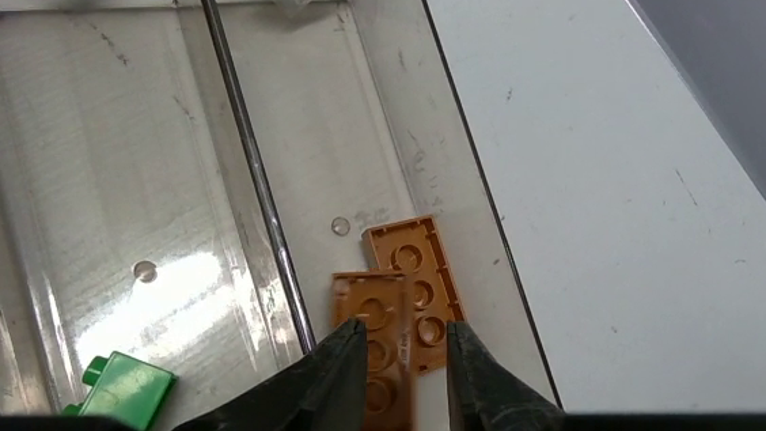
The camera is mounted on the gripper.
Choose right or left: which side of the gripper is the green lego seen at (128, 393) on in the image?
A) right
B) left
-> B)
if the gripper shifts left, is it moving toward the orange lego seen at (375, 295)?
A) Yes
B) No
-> A)
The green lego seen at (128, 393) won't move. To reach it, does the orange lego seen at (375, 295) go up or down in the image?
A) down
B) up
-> A)
